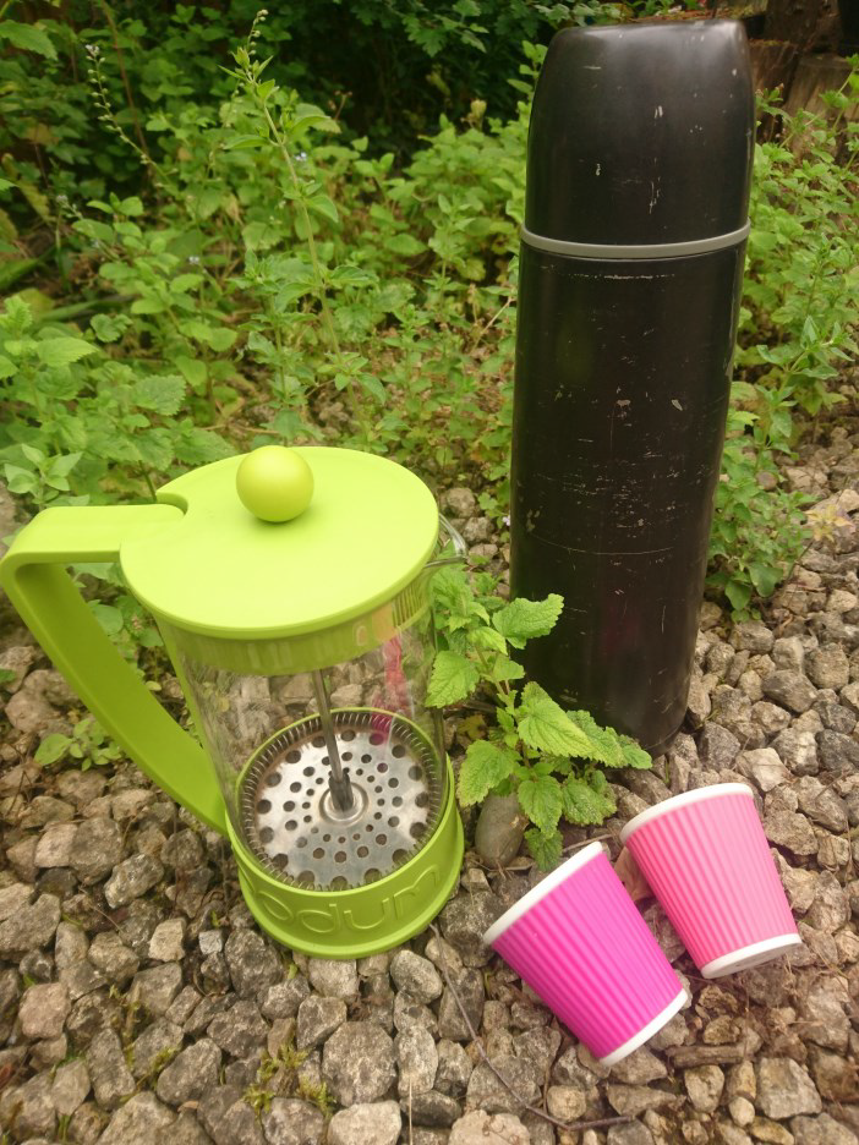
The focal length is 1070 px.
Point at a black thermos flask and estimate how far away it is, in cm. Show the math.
Position in the image: (627, 356)
Edge pixels: (608, 723), (645, 26)
Size in the image = √((645 - 608)² + (723 - 26)²) = 698 px
Real size ≈ 26.2 cm
Distance = focal length × real size / size in the image = 1070 × 26.2 / 698 = 40.2 cm
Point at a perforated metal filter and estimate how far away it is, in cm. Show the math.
Position in the image: (313, 816)
Edge pixels: (245, 836), (438, 765)
Size in the image = √((438 - 245)² + (836 - 765)²) = 206 px
Real size ≈ 9.3 cm
Distance = focal length × real size / size in the image = 1070 × 9.3 / 206 = 48.3 cm
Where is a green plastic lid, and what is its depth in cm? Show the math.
Position in the image: (286, 554)
Edge pixels: (127, 579), (436, 518)
Size in the image = √((436 - 127)² + (579 - 518)²) = 315 px
Real size ≈ 10.5 cm
Distance = focal length × real size / size in the image = 1070 × 10.5 / 315 = 35.7 cm
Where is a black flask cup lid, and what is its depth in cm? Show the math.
Position in the image: (643, 140)
Edge pixels: (569, 252), (721, 20)
Size in the image = √((721 - 569)² + (252 - 20)²) = 277 px
Real size ≈ 9.4 cm
Distance = focal length × real size / size in the image = 1070 × 9.4 / 277 = 36.3 cm
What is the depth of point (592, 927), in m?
0.401
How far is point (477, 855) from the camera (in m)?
0.484
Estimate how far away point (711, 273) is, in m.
0.384
